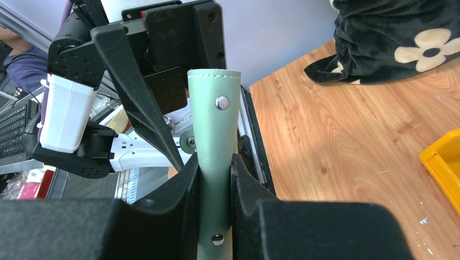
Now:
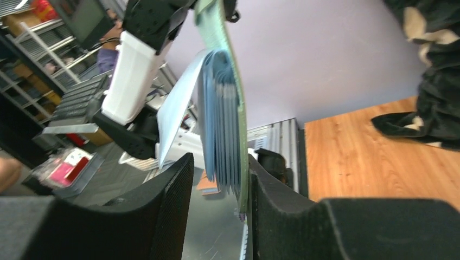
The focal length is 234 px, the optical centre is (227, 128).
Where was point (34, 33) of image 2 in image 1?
out of view
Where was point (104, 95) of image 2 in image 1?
[37, 128]
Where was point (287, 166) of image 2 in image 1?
[242, 133]
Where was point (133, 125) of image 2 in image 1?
[80, 149]
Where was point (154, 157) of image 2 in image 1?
[113, 171]
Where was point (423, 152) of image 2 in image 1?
[349, 91]
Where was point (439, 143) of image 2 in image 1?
[359, 81]
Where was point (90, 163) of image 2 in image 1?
[57, 174]
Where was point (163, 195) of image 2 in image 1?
on the gripper
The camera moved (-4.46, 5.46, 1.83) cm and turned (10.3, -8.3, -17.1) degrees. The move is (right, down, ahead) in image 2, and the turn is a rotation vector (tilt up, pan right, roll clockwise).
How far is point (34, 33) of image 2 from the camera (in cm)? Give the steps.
Same point in image 1: out of view, so can't triangulate
Depth by eye ~ 337.0 cm
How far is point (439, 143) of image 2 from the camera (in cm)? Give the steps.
Same point in image 1: (359, 81)
Lens distortion: small
Corrected for the turn = (359, 81) rotated by (-10.3, 8.3, 17.1) degrees = (409, 170)
Shift in x = 409 - 439 = -30 px
Pixels from centre = 409 - 227 = 182 px
Depth = (focal length * move right - pixels from centre * move ahead) / shift = (234 * (-4.46) - 182 * 1.83) / (-30) = (-1043.64 - 333.06) / (-30) = -1376.7 / (-30) = 45.9 cm
